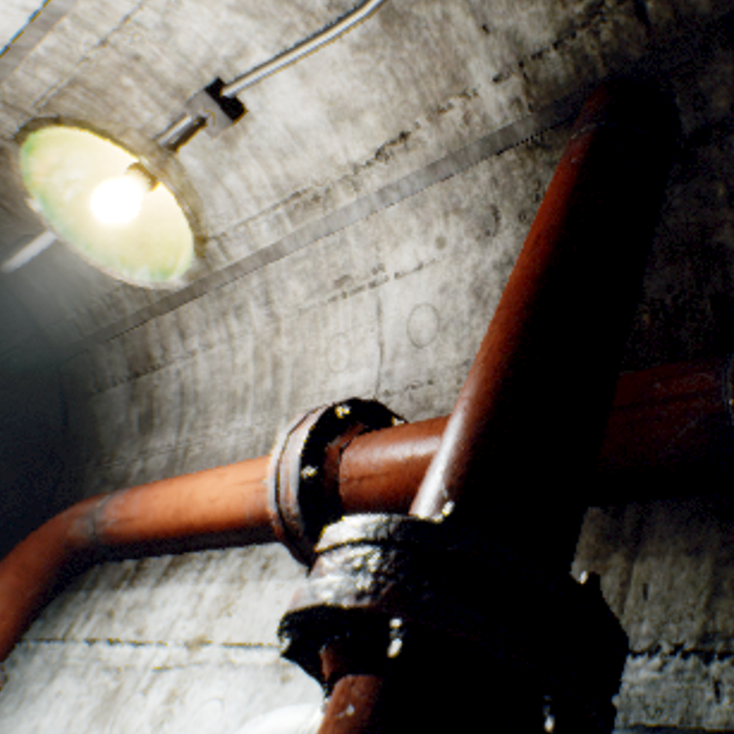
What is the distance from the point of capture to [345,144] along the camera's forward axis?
2.07 m

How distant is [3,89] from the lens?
2.40m

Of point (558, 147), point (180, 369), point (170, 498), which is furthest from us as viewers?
point (180, 369)

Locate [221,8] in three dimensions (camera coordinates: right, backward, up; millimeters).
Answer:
(-353, -1944, 907)

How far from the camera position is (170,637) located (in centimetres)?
210

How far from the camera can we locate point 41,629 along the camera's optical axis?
8.86 feet

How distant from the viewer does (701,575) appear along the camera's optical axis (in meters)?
1.12

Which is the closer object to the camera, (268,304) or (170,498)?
(170,498)

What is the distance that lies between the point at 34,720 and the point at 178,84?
5.84 ft

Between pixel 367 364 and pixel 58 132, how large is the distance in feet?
3.03

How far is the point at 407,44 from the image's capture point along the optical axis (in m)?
1.80

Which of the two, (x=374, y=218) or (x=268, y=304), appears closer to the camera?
(x=374, y=218)

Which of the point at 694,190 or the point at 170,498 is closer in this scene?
the point at 694,190

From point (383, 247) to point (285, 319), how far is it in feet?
1.57

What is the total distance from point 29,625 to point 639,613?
2.21m

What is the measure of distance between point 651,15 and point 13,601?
2.54 metres

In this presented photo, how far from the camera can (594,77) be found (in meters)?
1.57

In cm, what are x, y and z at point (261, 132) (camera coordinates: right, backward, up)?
(-28, -221, 67)

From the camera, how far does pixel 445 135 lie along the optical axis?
1859 mm

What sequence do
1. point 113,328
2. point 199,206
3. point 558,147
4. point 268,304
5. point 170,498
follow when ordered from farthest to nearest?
point 113,328
point 268,304
point 170,498
point 199,206
point 558,147

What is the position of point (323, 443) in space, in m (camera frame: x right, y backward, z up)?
(-0.08, -1.70, -0.16)

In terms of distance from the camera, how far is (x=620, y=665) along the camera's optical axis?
0.82m

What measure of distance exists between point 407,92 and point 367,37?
0.16 m
